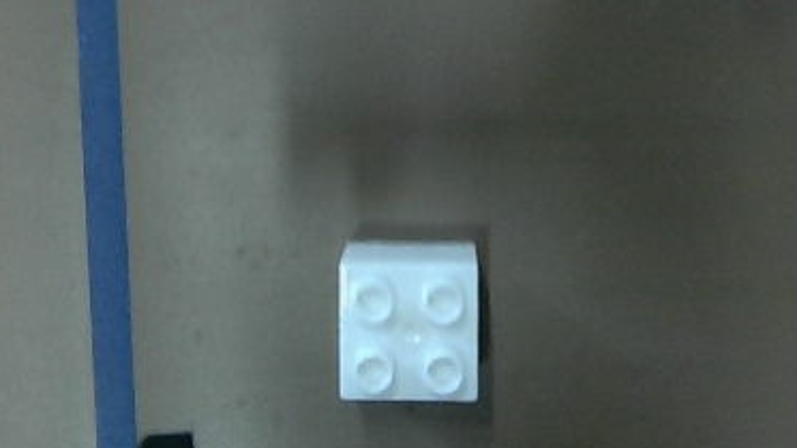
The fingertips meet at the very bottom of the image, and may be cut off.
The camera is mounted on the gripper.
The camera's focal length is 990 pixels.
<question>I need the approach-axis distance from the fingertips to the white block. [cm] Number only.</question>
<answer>6</answer>
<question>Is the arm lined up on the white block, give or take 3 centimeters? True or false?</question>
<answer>true</answer>
